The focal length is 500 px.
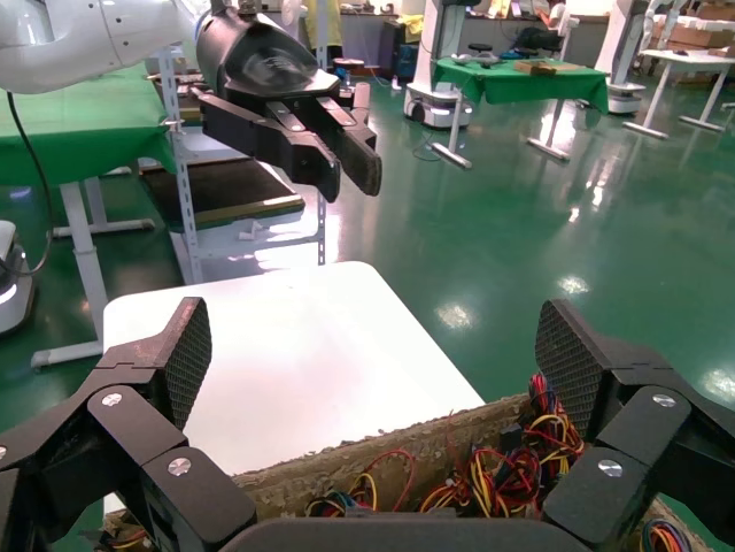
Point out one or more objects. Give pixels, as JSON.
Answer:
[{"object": "wires", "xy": [539, 459]}]

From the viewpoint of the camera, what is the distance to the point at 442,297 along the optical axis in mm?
2068

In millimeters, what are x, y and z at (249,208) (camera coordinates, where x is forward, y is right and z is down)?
(1693, -403, -229)

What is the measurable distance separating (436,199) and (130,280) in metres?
1.68

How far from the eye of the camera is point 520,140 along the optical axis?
12.555 ft

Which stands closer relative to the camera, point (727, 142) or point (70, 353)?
point (70, 353)

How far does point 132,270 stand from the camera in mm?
2093

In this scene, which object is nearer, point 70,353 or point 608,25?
point 70,353

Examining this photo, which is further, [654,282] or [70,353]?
[654,282]

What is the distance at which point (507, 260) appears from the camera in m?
2.34

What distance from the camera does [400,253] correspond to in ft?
7.72

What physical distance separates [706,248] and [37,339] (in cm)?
294.6

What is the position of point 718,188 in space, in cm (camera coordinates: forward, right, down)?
(314.9, 212.9, -53.4)

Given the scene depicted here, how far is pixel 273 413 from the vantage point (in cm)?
73.4

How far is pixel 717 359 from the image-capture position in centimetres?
184.2

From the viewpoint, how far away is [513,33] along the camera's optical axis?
3.88 meters

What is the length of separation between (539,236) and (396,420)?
201.8cm

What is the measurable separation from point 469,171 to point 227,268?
1895mm
